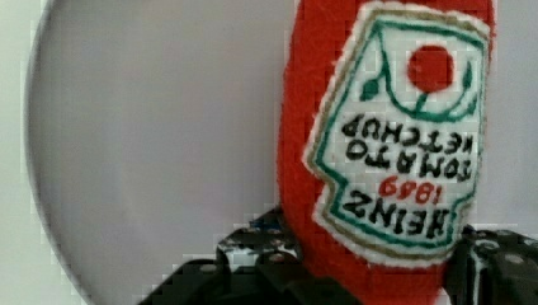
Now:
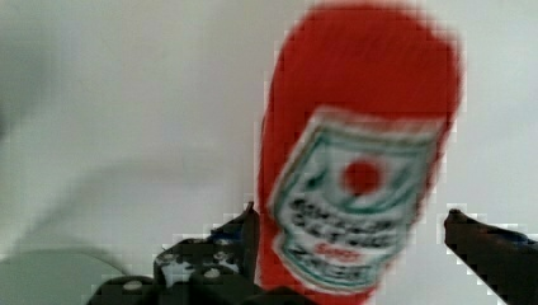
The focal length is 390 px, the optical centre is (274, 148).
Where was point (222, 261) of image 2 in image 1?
on the gripper
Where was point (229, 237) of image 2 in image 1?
on the gripper
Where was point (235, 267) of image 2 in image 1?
on the gripper
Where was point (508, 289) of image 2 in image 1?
on the gripper
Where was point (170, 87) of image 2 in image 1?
out of view
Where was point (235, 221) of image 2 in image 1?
on the gripper
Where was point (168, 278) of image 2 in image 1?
on the gripper
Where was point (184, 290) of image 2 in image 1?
on the gripper
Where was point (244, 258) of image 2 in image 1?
on the gripper
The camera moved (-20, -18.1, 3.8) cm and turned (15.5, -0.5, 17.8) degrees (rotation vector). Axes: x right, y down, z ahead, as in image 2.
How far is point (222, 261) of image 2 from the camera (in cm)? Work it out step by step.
Same point in image 1: it moves with the camera, so can't triangulate
Depth ≈ 11.1 cm
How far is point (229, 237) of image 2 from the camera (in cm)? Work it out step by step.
Same point in image 1: it moves with the camera, so can't triangulate
Depth ≈ 12.9 cm
